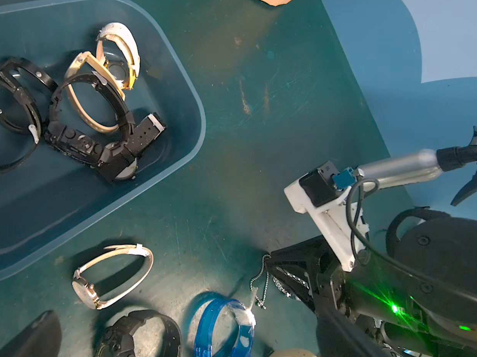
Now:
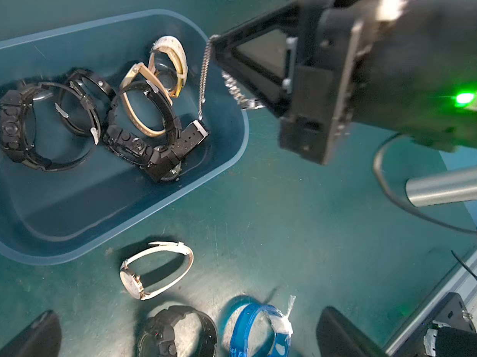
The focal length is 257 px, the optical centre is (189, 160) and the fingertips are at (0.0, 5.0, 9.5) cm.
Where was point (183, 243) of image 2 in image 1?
[142, 244]
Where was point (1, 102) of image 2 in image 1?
out of view
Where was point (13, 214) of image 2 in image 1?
out of view
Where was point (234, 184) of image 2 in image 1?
[194, 178]
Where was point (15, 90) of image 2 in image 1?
out of view
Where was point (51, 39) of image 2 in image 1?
out of view
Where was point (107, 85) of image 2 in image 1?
[47, 76]
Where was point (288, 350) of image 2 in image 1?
[252, 341]
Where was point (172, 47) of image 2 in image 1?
[120, 35]
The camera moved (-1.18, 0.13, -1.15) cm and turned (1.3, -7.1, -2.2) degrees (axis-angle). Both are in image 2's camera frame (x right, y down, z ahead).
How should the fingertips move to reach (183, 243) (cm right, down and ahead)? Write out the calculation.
Match in image 1: (142, 244)
Lens distortion: small
Corrected for the turn = (142, 244) rotated by (-1.3, 7.1, 2.2) degrees = (171, 248)
Parallax in x = 171 - 183 = -12 px
Pixels from centre = 171 - 189 = -18 px
Depth = (focal length · move right - pixels from centre · move ahead) / parallax = (257 · (-1.18) - (-18) · (-1.15)) / (-12) = (-303.26 - 20.7) / (-12) = -323.96 / (-12) = 27.0 cm
Right of the camera ≈ -0.6 cm
Down from the camera ≈ 8.1 cm
Offset = (right, down, depth) - fingertips = (-0.6, 8.1, 27.0) - (0.0, 5.0, 9.5) = (-0.6, 3.1, 17.5) cm
Would the fingertips close on that exact spot? no
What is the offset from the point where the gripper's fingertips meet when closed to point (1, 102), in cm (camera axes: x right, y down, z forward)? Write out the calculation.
Match in image 1: out of view, so can't triangulate
Estimated depth ≈ 19.6 cm
Right of the camera ≈ -14.4 cm
Down from the camera ≈ -4.2 cm
Offset = (right, down, depth) - fingertips = (-14.4, -4.2, 19.6) - (0.0, 5.0, 9.5) = (-14.4, -9.2, 10.1) cm
Would the fingertips close on that exact spot? no
